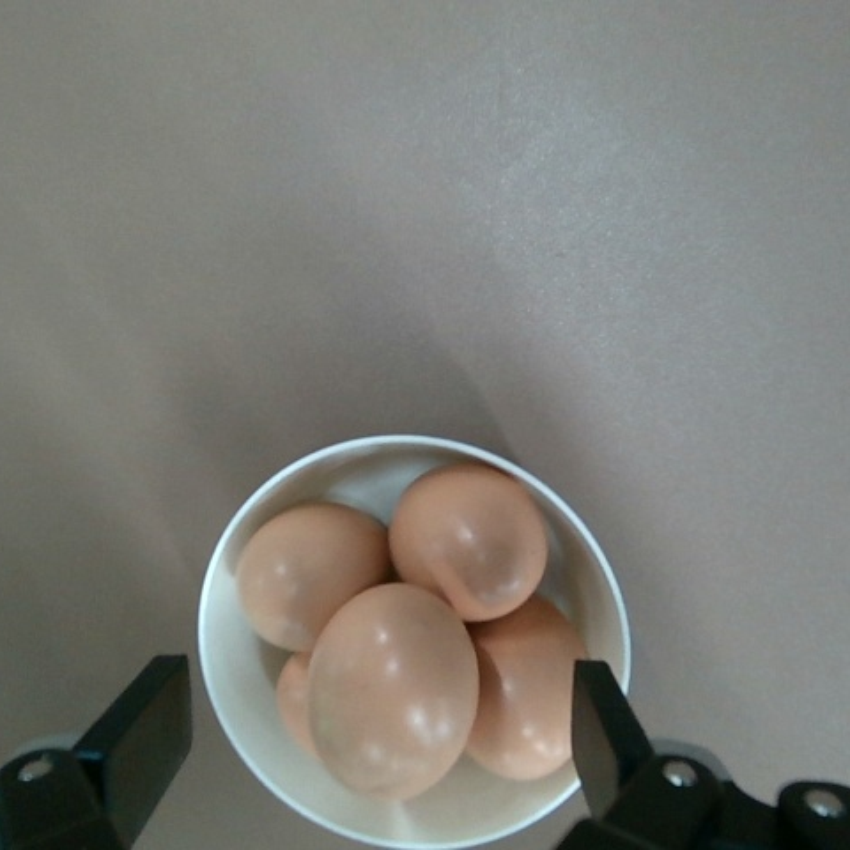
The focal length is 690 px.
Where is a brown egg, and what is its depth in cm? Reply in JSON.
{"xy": [395, 677], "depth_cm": 15.9}
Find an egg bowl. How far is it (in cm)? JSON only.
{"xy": [473, 806], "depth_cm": 19.8}
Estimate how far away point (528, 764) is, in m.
0.179
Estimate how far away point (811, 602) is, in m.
0.218
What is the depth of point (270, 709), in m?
0.203
